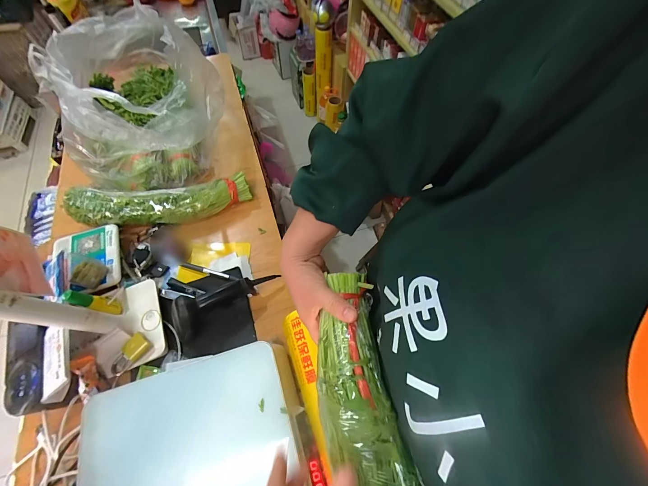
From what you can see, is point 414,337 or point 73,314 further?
point 73,314

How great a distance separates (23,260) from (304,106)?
191.5 centimetres

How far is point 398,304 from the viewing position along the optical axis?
0.834ft

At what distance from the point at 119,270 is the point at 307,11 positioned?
6.227 feet

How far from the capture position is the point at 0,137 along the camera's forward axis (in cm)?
173.9

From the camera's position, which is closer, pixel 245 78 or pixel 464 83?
pixel 464 83

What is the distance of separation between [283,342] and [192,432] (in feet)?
0.603

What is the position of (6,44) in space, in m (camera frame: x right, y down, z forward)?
(-1.832, -1.149, 1.661)

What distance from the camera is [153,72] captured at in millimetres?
757

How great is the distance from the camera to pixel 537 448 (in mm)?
161

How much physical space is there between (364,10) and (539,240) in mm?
1459

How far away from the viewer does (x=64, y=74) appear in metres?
0.520

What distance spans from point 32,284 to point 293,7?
81.77 inches

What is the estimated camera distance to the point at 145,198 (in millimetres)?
577

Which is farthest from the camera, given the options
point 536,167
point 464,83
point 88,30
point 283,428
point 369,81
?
point 88,30

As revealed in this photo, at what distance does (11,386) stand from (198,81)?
594 mm

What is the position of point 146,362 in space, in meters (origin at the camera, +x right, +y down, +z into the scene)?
(-0.302, 0.203, 0.490)

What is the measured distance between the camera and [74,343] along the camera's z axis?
0.487 metres

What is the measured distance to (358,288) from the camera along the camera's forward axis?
36.1 cm

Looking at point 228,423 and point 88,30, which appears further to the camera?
point 88,30

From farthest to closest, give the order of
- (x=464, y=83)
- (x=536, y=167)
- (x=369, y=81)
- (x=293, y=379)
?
(x=293, y=379) > (x=369, y=81) > (x=464, y=83) > (x=536, y=167)

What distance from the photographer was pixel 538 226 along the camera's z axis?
17.4 cm

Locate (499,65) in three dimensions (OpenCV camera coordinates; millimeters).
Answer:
(114, -115, 186)
